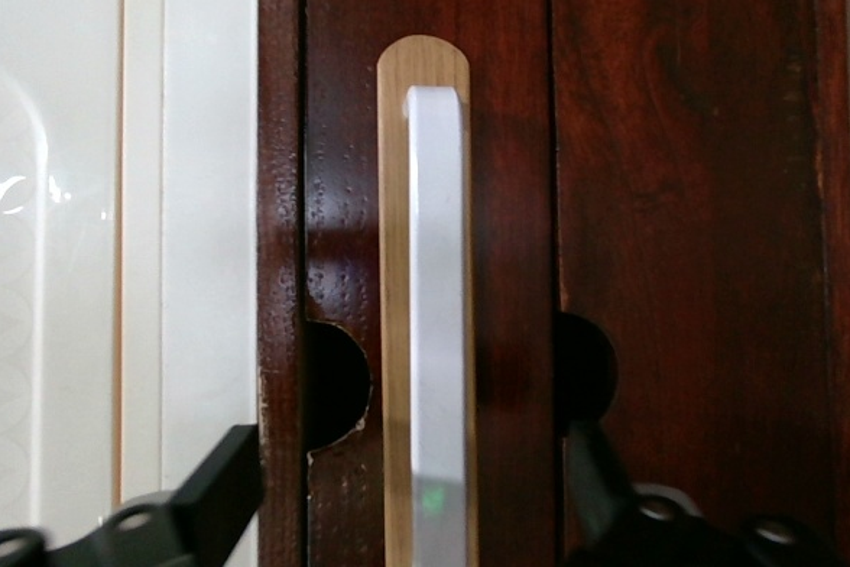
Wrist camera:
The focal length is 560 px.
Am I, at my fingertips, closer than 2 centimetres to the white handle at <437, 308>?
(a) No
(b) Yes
(a)
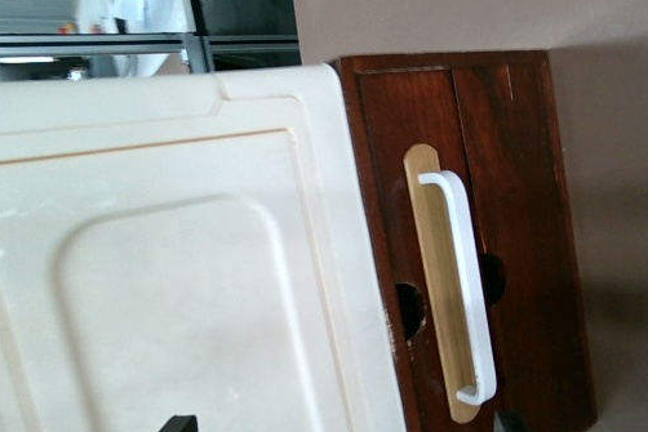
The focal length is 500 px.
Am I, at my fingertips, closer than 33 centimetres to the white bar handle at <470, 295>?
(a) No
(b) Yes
(b)
